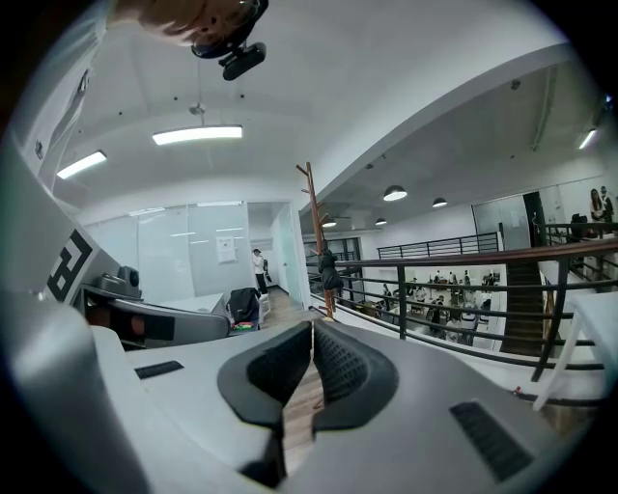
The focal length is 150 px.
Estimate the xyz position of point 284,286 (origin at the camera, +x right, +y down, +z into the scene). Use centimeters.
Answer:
(-103.7, 135.2, 499.9)

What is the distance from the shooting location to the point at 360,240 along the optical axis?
7.37 metres

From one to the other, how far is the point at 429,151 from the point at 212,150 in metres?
5.01

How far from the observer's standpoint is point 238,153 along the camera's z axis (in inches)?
104.86

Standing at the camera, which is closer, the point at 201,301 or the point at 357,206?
the point at 201,301

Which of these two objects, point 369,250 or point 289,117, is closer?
point 289,117

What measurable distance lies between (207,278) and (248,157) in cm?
267.9

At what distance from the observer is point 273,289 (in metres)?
5.39

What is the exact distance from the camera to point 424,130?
6.823 feet

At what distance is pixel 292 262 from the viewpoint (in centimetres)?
333.8

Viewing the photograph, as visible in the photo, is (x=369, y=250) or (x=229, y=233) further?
(x=369, y=250)

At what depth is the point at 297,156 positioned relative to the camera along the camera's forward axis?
3.04m

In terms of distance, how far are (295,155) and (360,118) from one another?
2108 mm

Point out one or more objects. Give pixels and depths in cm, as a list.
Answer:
- stand (320, 236): 85.1 cm

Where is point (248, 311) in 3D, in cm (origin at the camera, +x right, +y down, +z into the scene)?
(-86.0, 83.8, 174.7)

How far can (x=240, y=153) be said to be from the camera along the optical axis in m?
2.70

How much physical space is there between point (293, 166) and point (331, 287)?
3349 mm

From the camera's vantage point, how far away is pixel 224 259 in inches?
97.55
